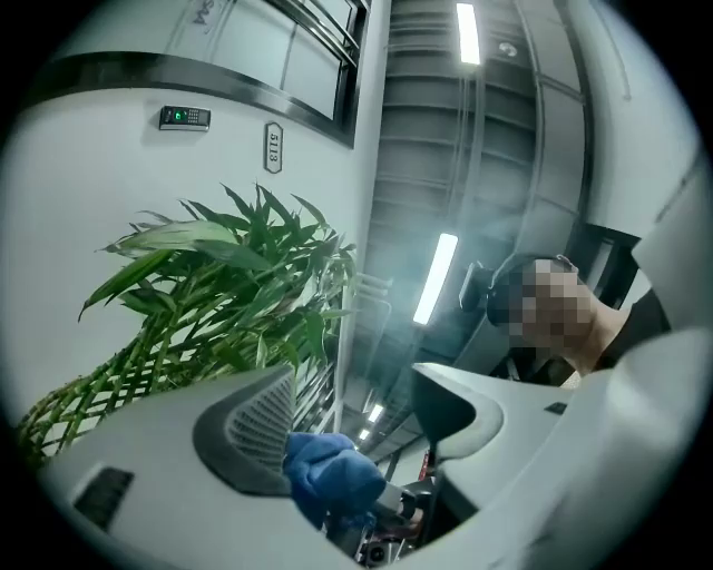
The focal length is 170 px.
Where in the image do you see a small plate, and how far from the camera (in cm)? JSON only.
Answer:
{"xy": [273, 147], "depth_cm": 73.1}

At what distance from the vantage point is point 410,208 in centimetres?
215.8

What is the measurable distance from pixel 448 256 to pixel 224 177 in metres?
2.135

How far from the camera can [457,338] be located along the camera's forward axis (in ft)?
8.543

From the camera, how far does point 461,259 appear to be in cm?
212.1

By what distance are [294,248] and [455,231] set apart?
215.2 centimetres

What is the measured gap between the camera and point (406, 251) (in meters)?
2.425

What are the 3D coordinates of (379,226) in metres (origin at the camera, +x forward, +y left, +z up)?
(2.453, -0.328, 0.864)

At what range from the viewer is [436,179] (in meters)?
1.862

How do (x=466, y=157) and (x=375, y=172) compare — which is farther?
(x=375, y=172)

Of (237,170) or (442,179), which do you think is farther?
(442,179)

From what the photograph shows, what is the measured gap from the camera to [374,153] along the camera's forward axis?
6.286ft

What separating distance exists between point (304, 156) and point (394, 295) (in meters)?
2.344

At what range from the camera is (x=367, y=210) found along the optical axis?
2233 mm

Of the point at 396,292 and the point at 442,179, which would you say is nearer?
the point at 442,179

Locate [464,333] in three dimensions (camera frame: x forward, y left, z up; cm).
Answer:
(251.1, -179.9, -84.6)

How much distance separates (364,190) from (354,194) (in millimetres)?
291

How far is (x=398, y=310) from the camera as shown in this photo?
287.1cm

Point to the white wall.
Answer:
[134, 177]
